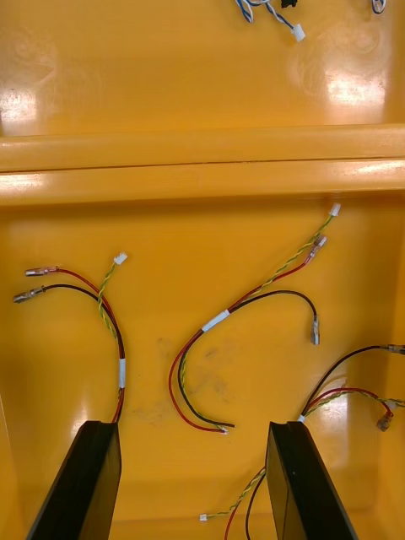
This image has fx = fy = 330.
the surface at <325, 35> depth estimate ... 0.201 m
estimated depth of the surface at <284, 35> ... 0.200 m
the surface at <278, 213>–the surface at <284, 35> distance ... 0.107 m
